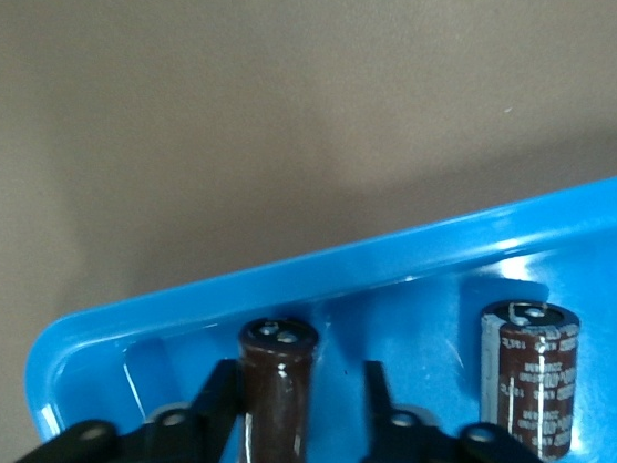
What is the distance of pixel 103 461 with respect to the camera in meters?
0.106

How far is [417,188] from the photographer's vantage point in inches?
6.11

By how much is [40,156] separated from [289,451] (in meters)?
0.155

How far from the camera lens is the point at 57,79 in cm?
17.4

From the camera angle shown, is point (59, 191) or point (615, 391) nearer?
point (615, 391)

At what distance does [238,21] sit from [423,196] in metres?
0.092

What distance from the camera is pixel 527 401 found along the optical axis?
0.131 metres

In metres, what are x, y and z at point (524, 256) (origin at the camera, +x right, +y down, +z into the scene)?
(0.077, 0.009, 0.149)

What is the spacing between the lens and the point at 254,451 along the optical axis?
0.151 metres

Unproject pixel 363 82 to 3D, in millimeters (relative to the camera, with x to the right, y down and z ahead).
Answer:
(20, -53, 152)

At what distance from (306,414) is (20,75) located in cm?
17.4

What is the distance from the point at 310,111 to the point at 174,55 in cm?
5.6

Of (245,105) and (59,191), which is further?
(59,191)

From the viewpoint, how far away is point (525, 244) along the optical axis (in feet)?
0.402

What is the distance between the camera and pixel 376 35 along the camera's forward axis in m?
0.148

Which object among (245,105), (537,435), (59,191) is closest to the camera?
(537,435)

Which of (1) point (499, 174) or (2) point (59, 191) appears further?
(2) point (59, 191)

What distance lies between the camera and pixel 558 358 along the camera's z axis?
12.7cm

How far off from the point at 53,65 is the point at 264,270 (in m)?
0.122

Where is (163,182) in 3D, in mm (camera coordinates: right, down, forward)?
(-58, -20, 174)

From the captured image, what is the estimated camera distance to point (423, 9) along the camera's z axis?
0.144 m

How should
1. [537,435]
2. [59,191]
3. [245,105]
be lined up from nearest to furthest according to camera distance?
[537,435]
[245,105]
[59,191]

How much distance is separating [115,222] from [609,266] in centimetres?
18.9
